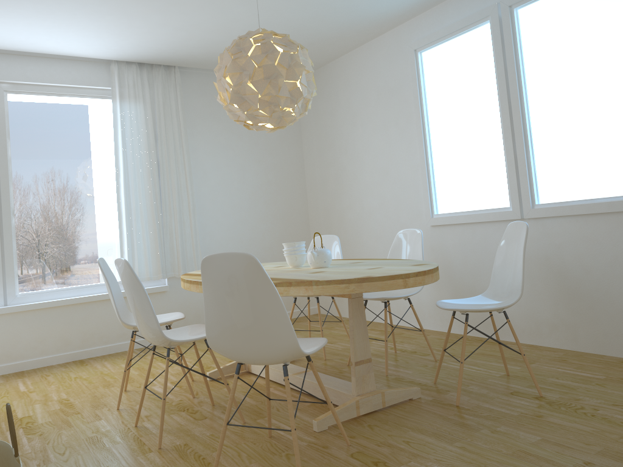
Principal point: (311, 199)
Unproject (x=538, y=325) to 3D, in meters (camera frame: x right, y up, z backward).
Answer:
(1.60, -0.88, -3.79)

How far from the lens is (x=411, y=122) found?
475 cm

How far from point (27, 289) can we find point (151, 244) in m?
1.09

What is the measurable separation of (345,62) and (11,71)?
3073mm

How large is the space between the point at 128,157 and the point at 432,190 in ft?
9.28

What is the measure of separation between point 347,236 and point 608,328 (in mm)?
2714

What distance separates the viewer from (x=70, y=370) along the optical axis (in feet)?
14.3

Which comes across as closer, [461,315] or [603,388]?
[603,388]

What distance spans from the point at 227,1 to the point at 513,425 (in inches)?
131

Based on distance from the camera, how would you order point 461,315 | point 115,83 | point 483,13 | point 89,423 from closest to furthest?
1. point 89,423
2. point 483,13
3. point 461,315
4. point 115,83

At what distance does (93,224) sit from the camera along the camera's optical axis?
16.4ft

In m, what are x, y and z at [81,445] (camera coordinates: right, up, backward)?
(-1.13, -1.21, -2.65)

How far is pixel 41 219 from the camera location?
4755mm

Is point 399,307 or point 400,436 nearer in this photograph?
point 400,436

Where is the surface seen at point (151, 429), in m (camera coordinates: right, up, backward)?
(-0.83, -1.19, -2.79)

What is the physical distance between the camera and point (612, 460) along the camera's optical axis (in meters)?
2.01

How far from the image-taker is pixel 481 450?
2194mm

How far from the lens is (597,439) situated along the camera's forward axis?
2200 millimetres

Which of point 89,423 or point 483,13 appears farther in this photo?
point 483,13

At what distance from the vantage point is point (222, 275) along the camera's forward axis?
2061mm

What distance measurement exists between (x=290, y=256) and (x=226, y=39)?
7.69ft

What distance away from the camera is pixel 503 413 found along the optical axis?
2.58m

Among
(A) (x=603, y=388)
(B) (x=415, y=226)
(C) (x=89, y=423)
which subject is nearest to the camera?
(A) (x=603, y=388)
